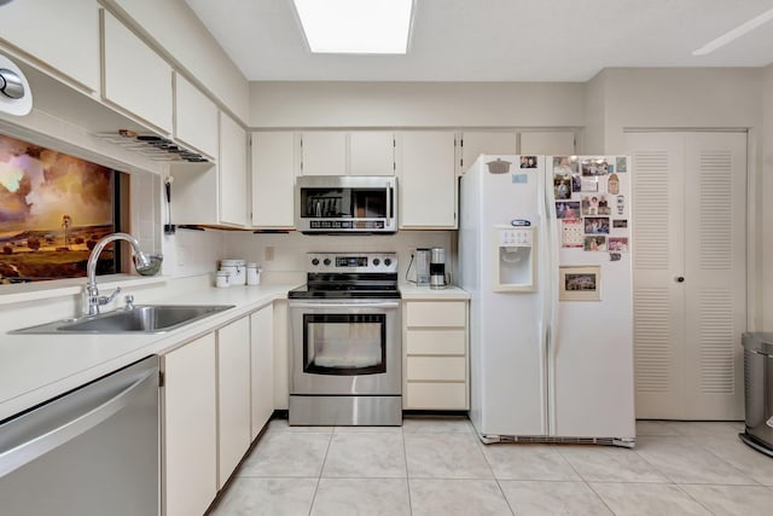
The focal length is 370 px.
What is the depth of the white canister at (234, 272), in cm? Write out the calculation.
Opposite edges: (219, 269), (246, 269)
Physical size ≈ 21.0 cm
Size in pixels = 246 - 219 = 27 px
Depth = focal length · physical size / size in pixels = 370 · 21.0 / 27 = 287.8 cm
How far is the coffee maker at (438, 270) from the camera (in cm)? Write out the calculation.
Opposite edges: (436, 247), (438, 287)
Physical size ≈ 30.5 cm
Size in pixels = √((438 - 436)² + (287 - 247)²) = 40 px
Depth = focal length · physical size / size in pixels = 370 · 30.5 / 40 = 282.1 cm
